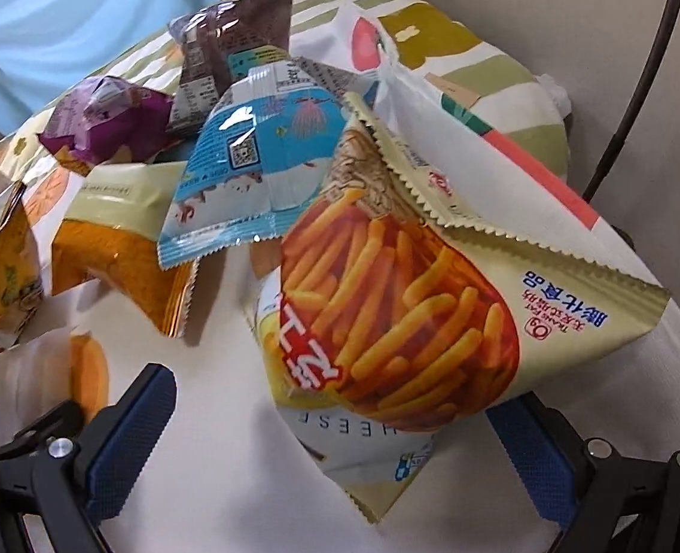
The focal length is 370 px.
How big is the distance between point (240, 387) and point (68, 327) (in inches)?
5.47

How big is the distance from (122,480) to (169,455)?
91mm

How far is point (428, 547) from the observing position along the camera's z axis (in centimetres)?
10.3

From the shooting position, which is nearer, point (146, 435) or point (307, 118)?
point (146, 435)

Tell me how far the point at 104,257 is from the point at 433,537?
19.0cm

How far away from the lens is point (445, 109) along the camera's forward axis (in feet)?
0.448

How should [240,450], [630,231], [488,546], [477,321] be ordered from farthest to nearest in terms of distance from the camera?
1. [630,231]
2. [240,450]
3. [488,546]
4. [477,321]

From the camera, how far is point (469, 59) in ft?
1.574

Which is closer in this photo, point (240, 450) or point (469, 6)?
point (240, 450)

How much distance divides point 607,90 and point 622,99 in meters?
0.038

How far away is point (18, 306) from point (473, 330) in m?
0.260

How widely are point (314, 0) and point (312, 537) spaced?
1027 millimetres

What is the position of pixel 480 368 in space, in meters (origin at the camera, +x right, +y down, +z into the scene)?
(0.029, 0.019, 0.070)

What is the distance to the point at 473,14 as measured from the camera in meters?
0.688

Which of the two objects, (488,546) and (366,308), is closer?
(366,308)

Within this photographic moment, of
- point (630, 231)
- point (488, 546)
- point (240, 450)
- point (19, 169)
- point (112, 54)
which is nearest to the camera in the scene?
point (488, 546)

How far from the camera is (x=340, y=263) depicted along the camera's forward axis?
8.2cm

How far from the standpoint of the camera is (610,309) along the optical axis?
69 mm

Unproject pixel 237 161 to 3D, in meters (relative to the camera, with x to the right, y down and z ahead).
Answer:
(-0.040, -0.045, 0.135)

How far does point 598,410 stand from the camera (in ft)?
0.355

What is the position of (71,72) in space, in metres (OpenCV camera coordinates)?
(-1.088, -0.824, 1.022)

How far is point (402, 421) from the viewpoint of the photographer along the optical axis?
8.0cm

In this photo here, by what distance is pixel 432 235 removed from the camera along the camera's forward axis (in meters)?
0.083
